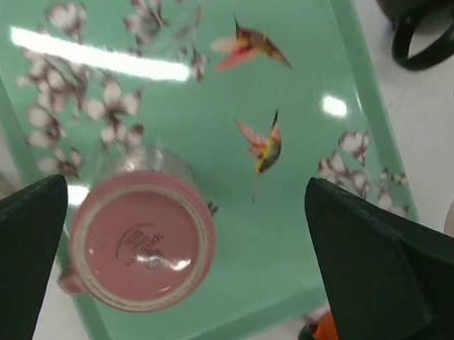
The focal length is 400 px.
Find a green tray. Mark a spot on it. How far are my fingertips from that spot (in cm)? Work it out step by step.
Where the fingertips would meet: pixel (185, 186), depth ≈ 14.9 cm
Green tray: pixel (93, 35), depth ≈ 32.6 cm
Ahead = object depth - fingertip depth = 32.6 - 14.9 = 17.7 cm
Right of the fingertips ≈ -8.0 cm
Down from the fingertips ≈ -10.1 cm
Total distance = sqrt(ahead^2 + right^2 + down^2) = sqrt(17.7^2 + (-8.0)^2 + (-10.1)^2) = 21.9 cm
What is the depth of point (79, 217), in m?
0.22
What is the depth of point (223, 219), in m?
0.35
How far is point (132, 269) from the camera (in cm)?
23.0
